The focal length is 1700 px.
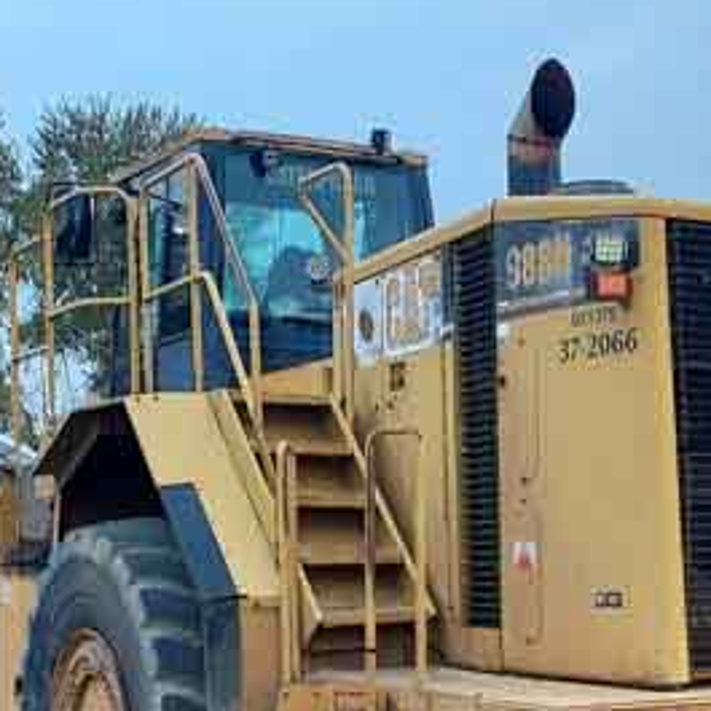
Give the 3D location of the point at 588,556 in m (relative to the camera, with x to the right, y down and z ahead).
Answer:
(0.70, 0.60, 5.04)

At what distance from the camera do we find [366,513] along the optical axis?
5.72m

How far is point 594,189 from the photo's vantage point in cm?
540

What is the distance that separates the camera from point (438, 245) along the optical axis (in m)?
5.78

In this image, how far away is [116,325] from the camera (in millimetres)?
7929

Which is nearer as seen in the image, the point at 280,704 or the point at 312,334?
the point at 280,704

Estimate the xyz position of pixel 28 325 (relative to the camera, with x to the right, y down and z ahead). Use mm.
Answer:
(-5358, -470, 27999)

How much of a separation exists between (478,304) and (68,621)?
221 centimetres

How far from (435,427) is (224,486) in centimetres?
77

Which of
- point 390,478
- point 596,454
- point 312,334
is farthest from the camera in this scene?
point 312,334

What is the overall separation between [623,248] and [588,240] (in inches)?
4.9

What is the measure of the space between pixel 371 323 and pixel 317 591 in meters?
1.08

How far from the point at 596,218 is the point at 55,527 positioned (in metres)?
3.19

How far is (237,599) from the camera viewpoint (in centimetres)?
549

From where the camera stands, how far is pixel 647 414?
4.91 m

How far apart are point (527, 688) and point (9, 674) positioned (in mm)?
4260

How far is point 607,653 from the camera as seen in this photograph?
4.94 meters

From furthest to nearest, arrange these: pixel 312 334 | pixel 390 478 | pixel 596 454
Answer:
pixel 312 334 > pixel 390 478 > pixel 596 454

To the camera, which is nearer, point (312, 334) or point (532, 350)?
point (532, 350)

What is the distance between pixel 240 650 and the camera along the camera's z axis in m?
5.47

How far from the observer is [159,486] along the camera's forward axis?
5.86m

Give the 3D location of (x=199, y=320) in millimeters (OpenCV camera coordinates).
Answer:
(-617, -135, 6780)

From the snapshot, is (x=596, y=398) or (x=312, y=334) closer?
(x=596, y=398)
